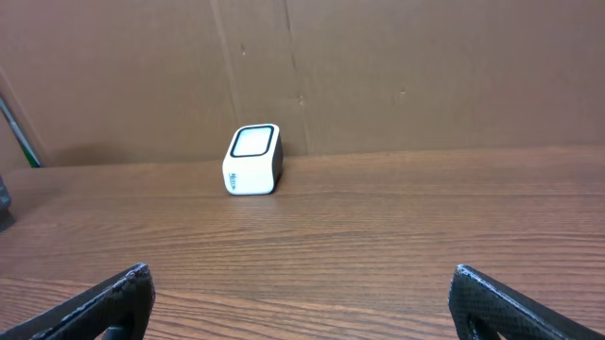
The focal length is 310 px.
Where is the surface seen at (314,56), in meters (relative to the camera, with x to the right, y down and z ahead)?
(0.027, -0.209, 0.569)

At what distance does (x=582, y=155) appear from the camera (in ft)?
1.615

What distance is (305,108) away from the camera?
2.024ft

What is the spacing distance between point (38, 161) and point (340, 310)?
1.016 m

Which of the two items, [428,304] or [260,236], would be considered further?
[260,236]

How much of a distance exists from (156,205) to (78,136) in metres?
0.438

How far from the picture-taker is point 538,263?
1.032 feet

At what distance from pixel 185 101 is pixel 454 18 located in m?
0.543

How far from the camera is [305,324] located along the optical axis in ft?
0.954

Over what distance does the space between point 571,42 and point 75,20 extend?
930mm

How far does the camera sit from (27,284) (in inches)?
15.94

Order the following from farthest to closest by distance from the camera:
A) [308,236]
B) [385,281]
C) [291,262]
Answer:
[308,236] > [291,262] > [385,281]

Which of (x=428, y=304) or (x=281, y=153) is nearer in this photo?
(x=428, y=304)

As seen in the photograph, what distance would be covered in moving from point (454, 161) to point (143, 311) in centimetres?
55.1

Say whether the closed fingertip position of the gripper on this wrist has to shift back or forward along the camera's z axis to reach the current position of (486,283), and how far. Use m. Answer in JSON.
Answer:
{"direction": "back", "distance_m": 0.017}

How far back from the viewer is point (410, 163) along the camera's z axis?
1.817 feet

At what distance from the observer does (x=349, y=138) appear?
2.044 feet

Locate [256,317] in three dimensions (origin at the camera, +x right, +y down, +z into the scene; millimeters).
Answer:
(-43, 149, 306)

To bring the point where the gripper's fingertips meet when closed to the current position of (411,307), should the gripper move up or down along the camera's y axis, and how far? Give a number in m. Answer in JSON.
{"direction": "down", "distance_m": 0.097}

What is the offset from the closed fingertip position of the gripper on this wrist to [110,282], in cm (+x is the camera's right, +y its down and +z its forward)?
(-4.8, -0.6, -1.7)

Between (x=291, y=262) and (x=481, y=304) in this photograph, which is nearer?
(x=481, y=304)

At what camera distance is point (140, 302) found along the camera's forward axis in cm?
8.8

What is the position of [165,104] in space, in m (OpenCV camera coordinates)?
(-0.304, -0.146, 0.693)

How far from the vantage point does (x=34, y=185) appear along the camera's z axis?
74.5 centimetres

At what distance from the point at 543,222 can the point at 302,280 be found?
0.297 m

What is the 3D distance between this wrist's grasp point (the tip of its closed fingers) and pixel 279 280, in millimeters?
269

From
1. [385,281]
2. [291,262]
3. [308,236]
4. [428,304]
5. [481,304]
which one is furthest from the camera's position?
[308,236]
